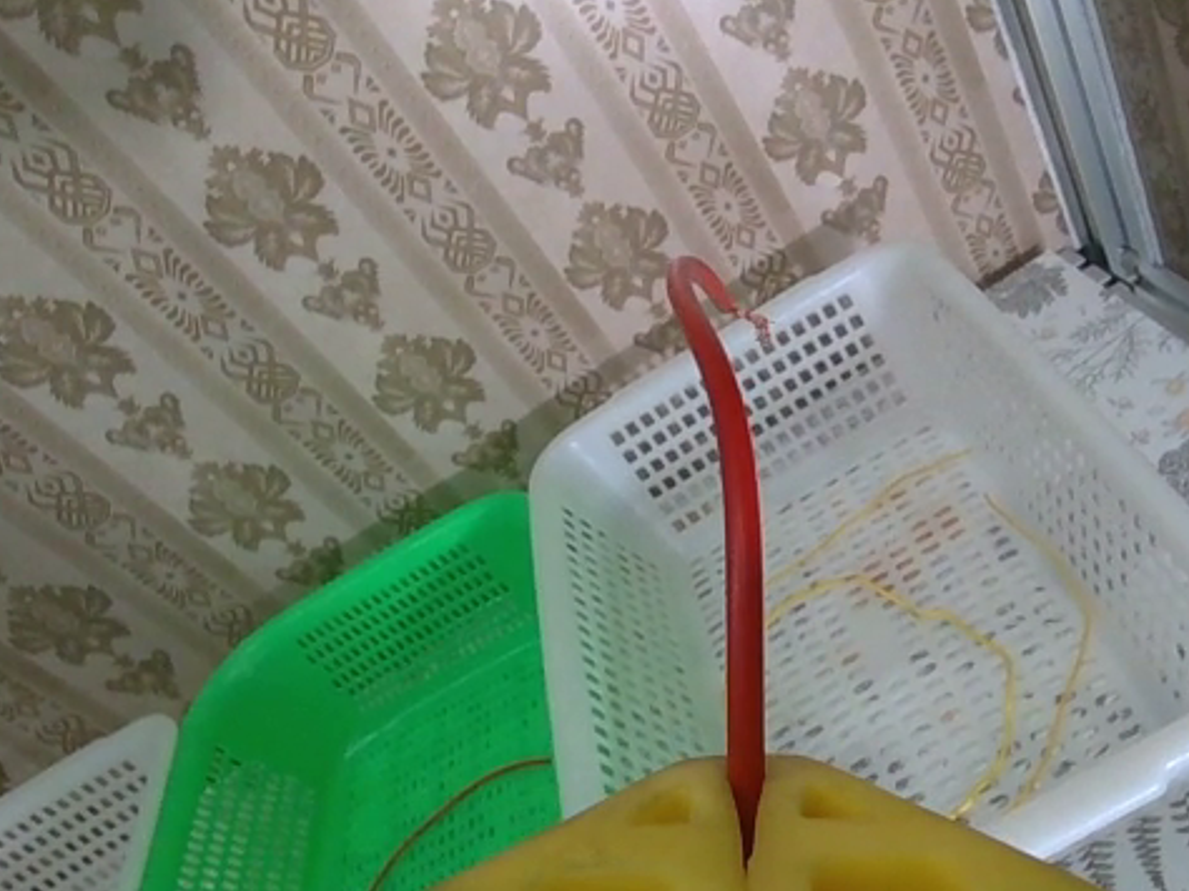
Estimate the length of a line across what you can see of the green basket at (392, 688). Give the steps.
Real size ≈ 15.5 cm
Opposite edges: (217, 673), (398, 846)
Size in pixels = sqrt((398 - 217)^2 + (846 - 673)^2) = 250 px
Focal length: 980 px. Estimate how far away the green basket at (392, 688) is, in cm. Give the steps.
Distance from the camera = focal length * real size / size in pixels = 980 * 15.5 / 250 = 60.8 cm
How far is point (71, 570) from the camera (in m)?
0.599
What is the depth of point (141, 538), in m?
0.601
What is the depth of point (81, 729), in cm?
66.1
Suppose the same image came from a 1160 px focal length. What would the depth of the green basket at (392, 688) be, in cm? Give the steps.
Distance from the camera = focal length * real size / size in pixels = 1160 * 15.5 / 250 = 71.9 cm
